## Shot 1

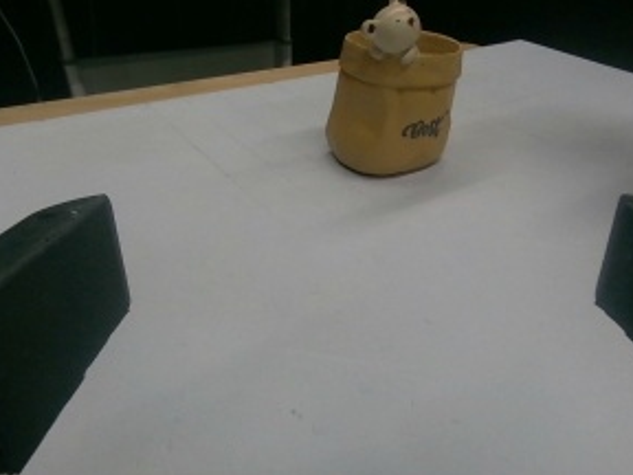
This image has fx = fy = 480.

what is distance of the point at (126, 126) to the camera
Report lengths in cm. 36.8 cm.
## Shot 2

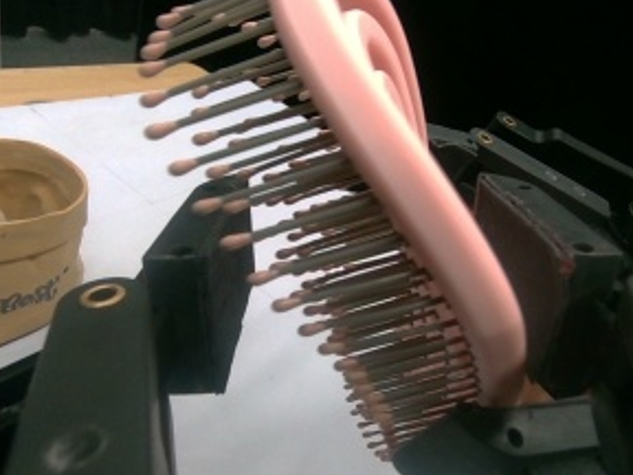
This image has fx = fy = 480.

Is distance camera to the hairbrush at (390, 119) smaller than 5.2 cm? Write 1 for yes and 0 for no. 0
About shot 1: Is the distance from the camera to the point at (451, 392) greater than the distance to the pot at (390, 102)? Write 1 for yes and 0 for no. 0
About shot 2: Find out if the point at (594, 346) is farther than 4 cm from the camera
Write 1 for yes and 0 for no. 1
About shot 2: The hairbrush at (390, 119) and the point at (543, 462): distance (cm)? 6.5 cm.
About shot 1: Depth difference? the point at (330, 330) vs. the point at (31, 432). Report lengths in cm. 13.8 cm.
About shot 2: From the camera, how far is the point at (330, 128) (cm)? 6.9 cm.
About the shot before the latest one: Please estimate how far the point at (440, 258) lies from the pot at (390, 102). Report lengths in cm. 10.2 cm.
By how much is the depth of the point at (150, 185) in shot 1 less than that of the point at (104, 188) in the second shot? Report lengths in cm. 6.9 cm.
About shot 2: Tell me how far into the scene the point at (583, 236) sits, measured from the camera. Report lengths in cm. 7.7 cm.
